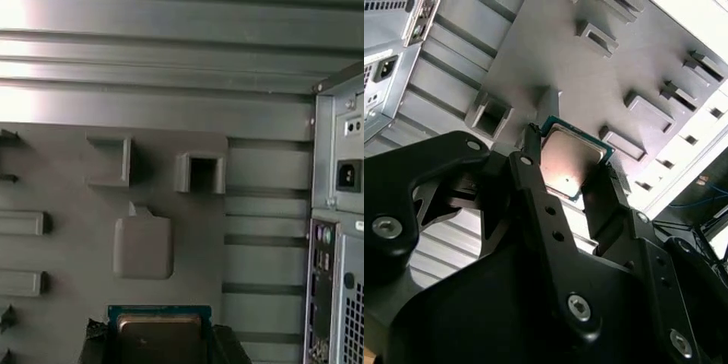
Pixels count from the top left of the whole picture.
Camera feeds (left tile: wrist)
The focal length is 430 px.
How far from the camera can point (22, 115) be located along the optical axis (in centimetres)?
34.3

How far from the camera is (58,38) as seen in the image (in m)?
0.347

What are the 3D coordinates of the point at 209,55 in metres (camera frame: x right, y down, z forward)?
(0.022, -0.106, 0.361)

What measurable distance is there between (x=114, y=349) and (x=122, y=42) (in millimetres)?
269

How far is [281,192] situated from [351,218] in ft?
0.257

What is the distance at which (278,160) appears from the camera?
36.8 cm

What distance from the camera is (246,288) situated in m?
0.366

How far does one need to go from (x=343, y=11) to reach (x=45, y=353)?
0.375m

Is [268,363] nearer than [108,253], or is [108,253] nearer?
[108,253]

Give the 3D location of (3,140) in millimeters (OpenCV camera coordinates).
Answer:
(-144, -34, 335)

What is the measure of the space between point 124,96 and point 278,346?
242 millimetres

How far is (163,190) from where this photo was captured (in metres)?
0.350

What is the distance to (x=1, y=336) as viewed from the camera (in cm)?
33.6

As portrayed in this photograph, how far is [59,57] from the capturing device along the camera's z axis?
13.65 inches

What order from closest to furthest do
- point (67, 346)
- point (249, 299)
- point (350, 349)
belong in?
1. point (350, 349)
2. point (67, 346)
3. point (249, 299)

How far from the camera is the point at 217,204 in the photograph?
0.355 metres

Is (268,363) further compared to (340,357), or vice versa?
(268,363)
